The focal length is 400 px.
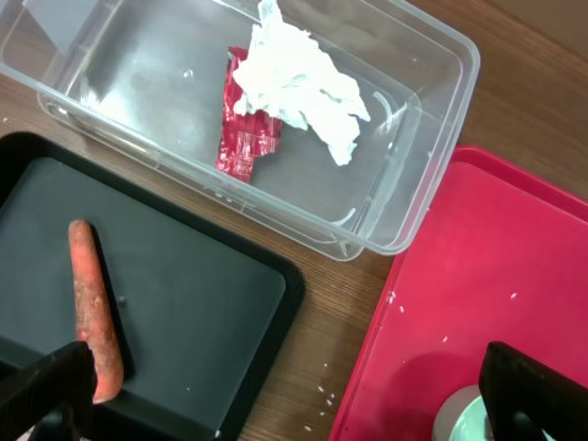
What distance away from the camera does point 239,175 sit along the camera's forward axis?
347mm

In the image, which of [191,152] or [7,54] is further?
[191,152]

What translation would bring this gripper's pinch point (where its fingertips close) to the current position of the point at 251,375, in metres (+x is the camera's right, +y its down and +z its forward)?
(-0.036, 0.103, 0.256)

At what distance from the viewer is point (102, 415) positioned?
327 mm

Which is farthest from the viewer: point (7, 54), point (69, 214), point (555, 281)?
point (555, 281)

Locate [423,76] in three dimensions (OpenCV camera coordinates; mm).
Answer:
(118, -132, 364)

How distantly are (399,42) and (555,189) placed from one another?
9.12 inches

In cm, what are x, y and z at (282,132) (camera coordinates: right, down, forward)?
(-1.1, -8.3, 37.6)

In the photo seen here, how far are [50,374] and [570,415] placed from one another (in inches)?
3.75

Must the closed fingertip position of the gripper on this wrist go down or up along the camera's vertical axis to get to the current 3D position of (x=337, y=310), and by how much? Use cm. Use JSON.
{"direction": "down", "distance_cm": 5.0}

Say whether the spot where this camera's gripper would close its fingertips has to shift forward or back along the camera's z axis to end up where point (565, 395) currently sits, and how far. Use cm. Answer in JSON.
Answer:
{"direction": "back", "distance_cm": 2.7}

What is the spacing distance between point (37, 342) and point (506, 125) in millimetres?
497

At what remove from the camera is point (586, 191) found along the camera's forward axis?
17.25 inches

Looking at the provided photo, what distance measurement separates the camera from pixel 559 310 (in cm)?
41.4

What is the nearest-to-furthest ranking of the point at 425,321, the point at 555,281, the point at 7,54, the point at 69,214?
1. the point at 7,54
2. the point at 69,214
3. the point at 425,321
4. the point at 555,281

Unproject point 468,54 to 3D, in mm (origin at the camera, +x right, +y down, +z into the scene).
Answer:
(135, -128, 306)

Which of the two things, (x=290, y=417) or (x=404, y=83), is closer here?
(x=290, y=417)

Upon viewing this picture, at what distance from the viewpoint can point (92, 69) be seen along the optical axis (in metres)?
0.354

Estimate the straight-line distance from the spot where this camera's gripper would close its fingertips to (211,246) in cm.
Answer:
27.2

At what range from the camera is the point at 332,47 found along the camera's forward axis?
0.390 metres

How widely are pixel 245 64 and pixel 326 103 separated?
0.081 meters

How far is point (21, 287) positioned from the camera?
32.7cm

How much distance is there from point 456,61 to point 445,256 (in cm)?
18.2

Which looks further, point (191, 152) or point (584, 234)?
point (584, 234)

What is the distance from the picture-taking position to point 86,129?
0.349 m

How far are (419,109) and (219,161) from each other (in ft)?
0.651

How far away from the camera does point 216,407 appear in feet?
1.133
